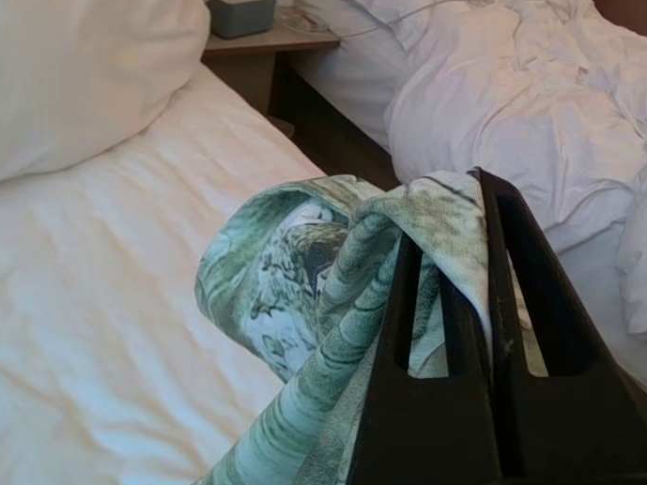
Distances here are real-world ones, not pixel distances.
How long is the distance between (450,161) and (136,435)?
0.829 m

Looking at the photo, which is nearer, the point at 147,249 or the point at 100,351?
the point at 100,351

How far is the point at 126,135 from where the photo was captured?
35.41 inches

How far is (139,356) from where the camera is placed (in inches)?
24.89

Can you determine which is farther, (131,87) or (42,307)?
(131,87)

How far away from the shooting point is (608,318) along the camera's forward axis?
1049 mm

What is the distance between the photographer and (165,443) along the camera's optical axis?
1.844ft

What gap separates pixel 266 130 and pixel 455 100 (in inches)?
16.87

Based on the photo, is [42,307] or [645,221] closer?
[42,307]

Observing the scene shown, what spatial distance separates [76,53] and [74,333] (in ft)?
1.184

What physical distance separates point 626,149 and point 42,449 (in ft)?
3.262

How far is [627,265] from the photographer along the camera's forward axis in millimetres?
968

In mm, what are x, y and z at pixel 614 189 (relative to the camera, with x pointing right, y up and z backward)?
(521, 94, -1017)

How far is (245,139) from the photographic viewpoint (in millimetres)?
976

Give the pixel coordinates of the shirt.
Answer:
(278,270)

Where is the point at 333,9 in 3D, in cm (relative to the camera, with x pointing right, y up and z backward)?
(3.2, 62.0, -159.6)

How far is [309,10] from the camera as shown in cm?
165.8

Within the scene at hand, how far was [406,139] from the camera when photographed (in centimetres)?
129.0
